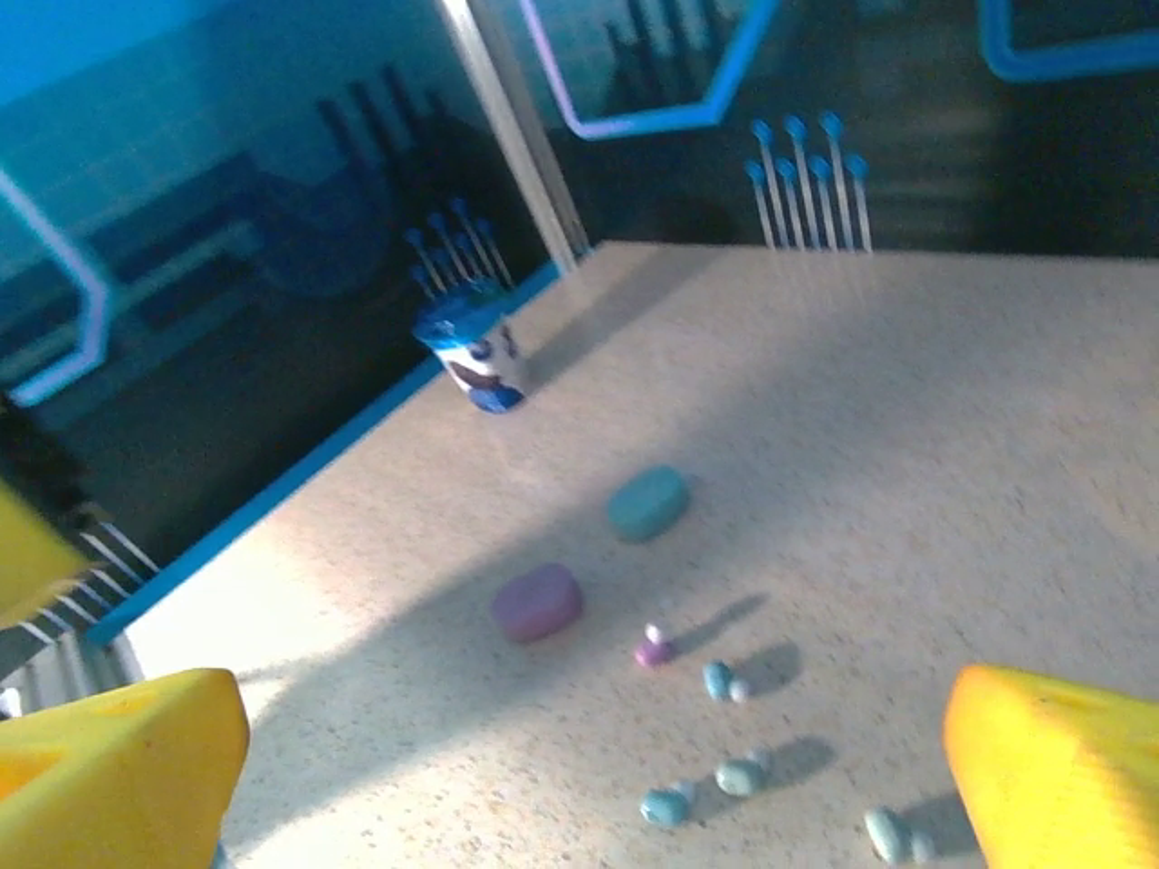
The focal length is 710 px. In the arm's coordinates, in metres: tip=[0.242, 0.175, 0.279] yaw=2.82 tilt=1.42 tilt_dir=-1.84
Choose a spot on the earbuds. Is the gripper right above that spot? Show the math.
Earbuds: at (723, 681)
Spot straight below the gripper: below the picture
Offset right in the picture ≈ -0.018 m
Offset up in the picture ≈ 0.178 m
Picture right, in the arm's axes = (cos(yaw), sin(yaw)) = (cos(2.82), sin(2.82)) = (-0.949, 0.316)
Picture up, in the arm's axes = (-sin(yaw), cos(yaw)) = (-0.316, -0.949)
Move = offset right * picture right + offset up * picture up = -0.018 * (-0.949, 0.316) + 0.178 * (-0.316, -0.949) = (-0.039, -0.175) m
Target = tip + move = (0.242, 0.175) + (-0.039, -0.175) = (0.203, 0.000) m
Length of the move = sqrt((-0.039)^2 + (-0.175)^2) = 0.179 m
Lined up (within 0.02 m)? 0.179 >= 0.02, so no
